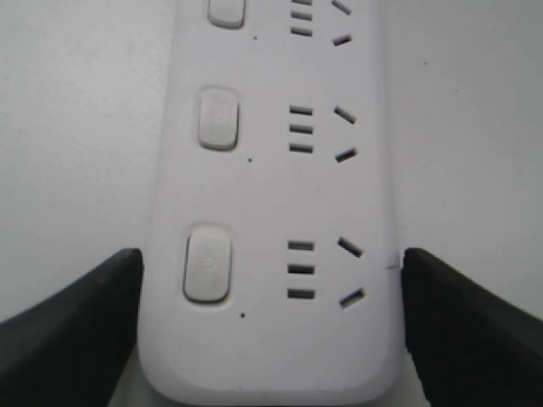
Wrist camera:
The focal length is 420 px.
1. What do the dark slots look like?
They are short dark lines in groups, some parallel and some slanted.
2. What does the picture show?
A white power strip with switches and sockets lies on a pale surface, between two dark gripper fingers.
3. Which one, up or down in the camera frame, makes the tool point straight at the power strip at (271, 196)?
up
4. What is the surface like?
A plain, pale grey or white surface
